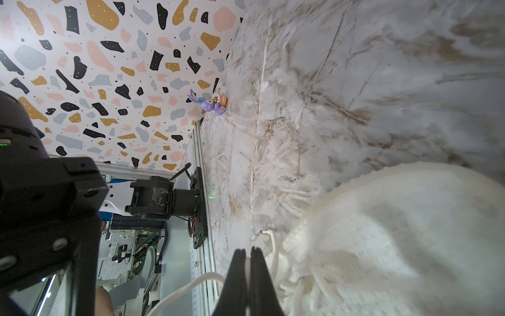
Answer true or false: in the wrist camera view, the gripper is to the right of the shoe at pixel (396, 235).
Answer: false
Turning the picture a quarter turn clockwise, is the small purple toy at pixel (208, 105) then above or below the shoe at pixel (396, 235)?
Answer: above
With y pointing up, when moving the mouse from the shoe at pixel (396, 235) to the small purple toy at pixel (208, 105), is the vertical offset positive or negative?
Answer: positive
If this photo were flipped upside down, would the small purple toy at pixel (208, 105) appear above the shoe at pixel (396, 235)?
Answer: no
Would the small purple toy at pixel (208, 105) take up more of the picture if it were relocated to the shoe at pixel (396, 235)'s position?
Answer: yes
